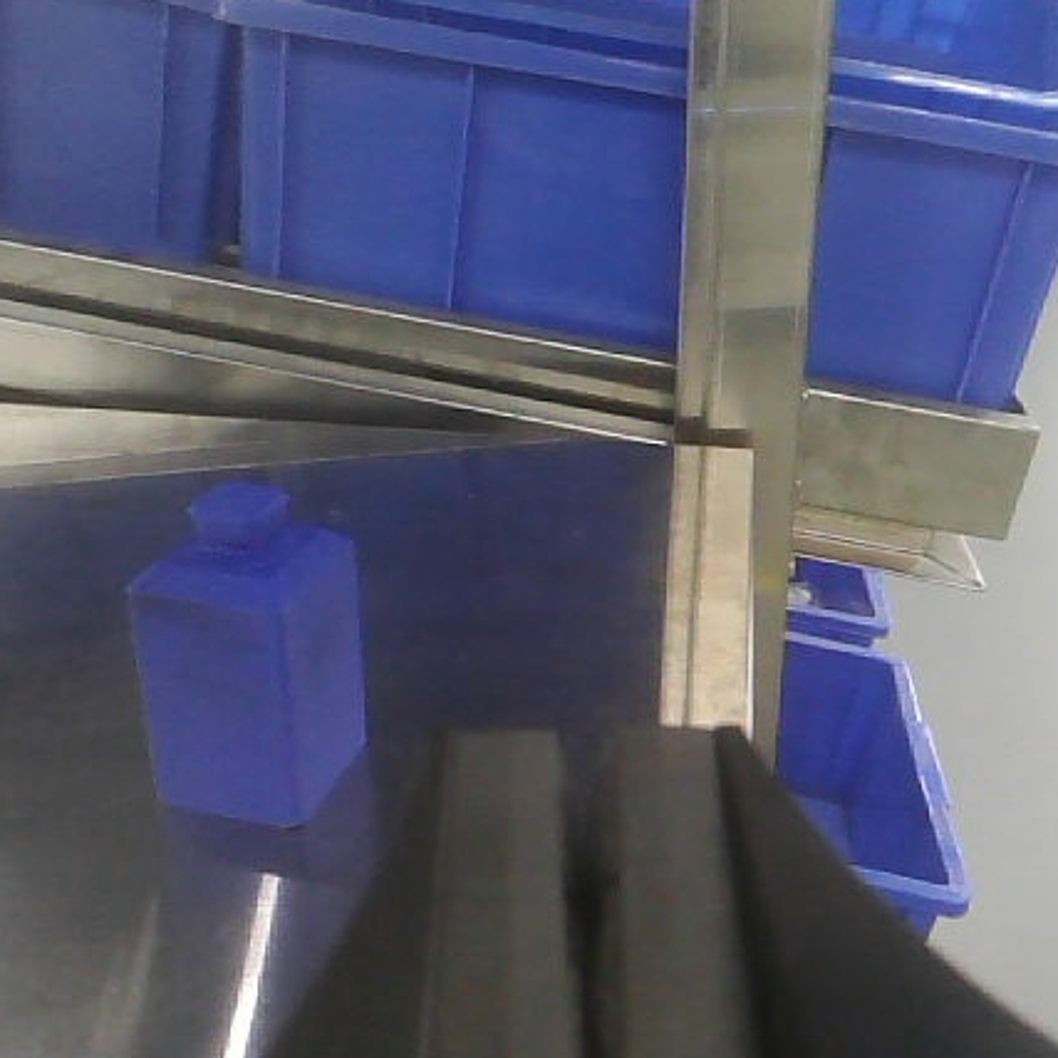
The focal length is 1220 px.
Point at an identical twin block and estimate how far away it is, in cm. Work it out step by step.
Pixel: (246, 672)
Edge pixels: (237, 483), (257, 827)
Size in pixels = √((257 - 237)² + (827 - 483)²) = 345 px
Actual size ≈ 9.5 cm
Distance = focal length · actual size / size in pixels = 1220 · 9.5 / 345 = 33.6 cm
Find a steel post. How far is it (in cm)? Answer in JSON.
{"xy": [737, 298], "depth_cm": 58.9}
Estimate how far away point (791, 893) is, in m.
0.087
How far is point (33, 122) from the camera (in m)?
0.713
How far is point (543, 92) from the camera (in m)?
0.630
